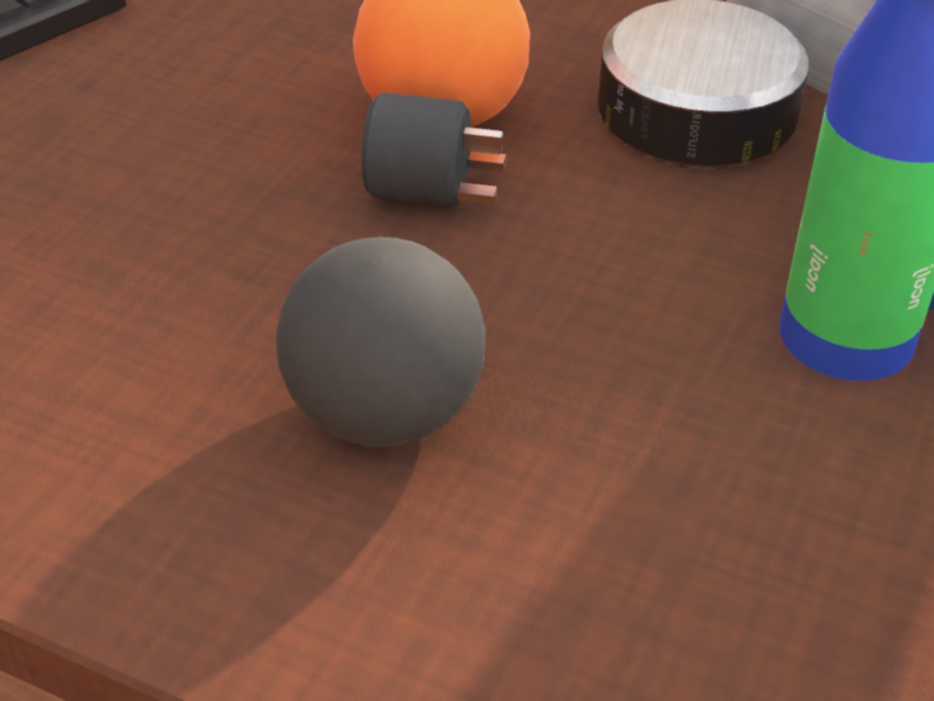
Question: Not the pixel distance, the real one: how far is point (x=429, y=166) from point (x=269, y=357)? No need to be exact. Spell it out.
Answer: ten centimetres

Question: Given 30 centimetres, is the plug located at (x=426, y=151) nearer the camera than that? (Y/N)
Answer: N

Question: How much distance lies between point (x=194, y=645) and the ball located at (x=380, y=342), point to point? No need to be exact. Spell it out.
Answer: ten centimetres

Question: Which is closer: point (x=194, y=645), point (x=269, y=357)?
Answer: point (x=194, y=645)

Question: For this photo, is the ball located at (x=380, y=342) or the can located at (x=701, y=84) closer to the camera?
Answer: the ball

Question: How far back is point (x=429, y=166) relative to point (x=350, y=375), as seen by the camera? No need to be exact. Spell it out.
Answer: eleven centimetres

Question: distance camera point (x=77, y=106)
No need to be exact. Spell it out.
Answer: sixty centimetres

